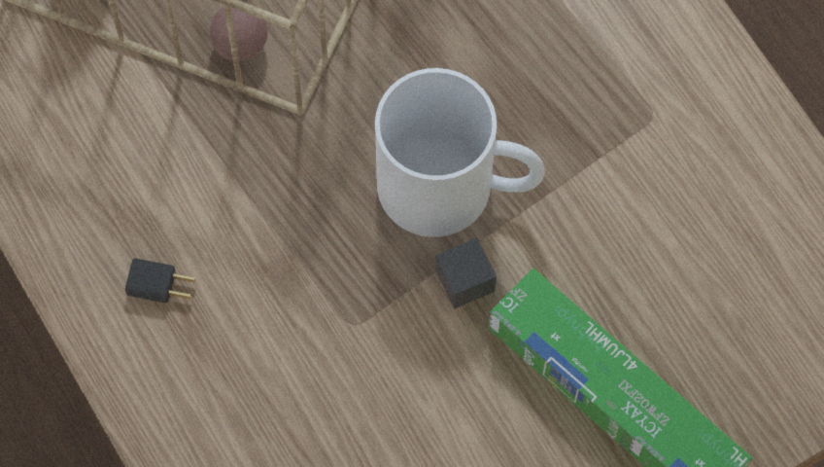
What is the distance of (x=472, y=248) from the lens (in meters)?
1.564

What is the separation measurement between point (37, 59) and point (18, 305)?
88.8 centimetres

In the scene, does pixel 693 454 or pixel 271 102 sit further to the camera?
pixel 271 102

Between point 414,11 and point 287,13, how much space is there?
0.311 ft

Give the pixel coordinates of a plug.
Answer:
(154, 281)

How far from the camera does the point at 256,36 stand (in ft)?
5.310

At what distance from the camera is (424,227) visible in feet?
5.198

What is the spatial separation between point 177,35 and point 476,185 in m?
0.245

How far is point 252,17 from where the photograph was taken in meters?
1.618

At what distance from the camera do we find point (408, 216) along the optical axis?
1.575 meters

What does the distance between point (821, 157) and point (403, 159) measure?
0.998 feet

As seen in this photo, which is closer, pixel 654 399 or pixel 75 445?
pixel 654 399

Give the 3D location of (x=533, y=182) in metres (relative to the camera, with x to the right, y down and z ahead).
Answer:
(0.085, -0.036, 1.560)

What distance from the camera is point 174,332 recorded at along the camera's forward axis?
1575 mm

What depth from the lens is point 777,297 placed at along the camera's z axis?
1586 millimetres

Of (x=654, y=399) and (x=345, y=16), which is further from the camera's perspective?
(x=345, y=16)

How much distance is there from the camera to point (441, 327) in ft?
5.175

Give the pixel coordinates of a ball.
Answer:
[244, 32]

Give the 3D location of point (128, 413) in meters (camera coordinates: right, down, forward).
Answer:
(-0.197, 0.125, 1.554)
